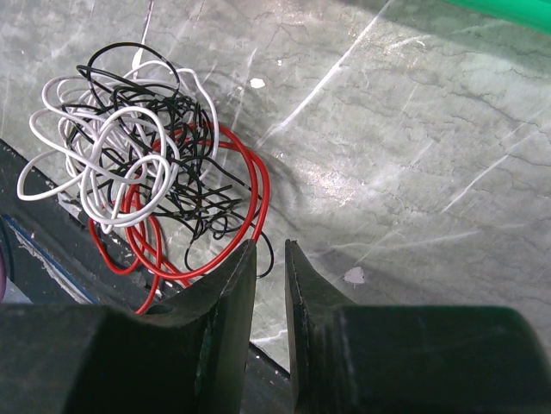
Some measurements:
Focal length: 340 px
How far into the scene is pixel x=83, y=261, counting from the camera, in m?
Somewhere near 0.263 m.
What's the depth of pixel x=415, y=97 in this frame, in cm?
Pixel x=415, y=97 sits about 13.8 cm away.
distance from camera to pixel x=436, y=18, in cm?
Close to 13.0 cm.
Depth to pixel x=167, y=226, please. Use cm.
It's about 21.5 cm away.
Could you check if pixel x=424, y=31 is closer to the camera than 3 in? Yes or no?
no
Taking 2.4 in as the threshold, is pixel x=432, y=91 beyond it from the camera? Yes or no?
yes
